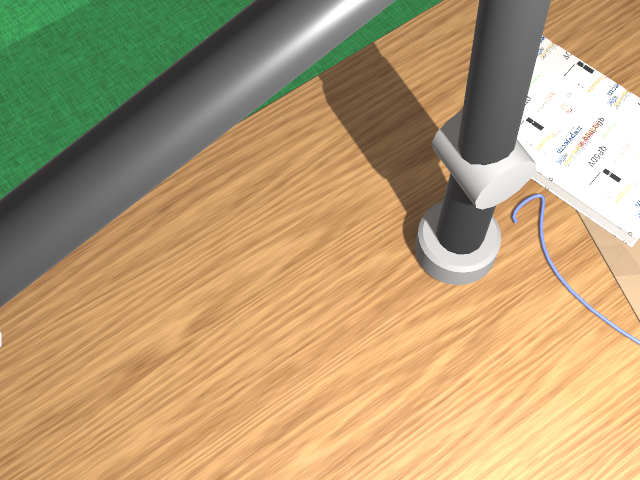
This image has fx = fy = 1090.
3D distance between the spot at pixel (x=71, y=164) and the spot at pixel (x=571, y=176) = 613 millimetres
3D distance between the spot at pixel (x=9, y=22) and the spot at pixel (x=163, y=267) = 1325 millimetres
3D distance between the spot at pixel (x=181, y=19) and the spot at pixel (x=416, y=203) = 1254 millimetres
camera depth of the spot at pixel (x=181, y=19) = 2182 millimetres
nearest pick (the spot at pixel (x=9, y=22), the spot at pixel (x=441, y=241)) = the spot at pixel (x=441, y=241)
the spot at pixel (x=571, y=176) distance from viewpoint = 1049 millimetres
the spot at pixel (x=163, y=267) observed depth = 1017 millimetres
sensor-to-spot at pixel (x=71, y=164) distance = 560 millimetres
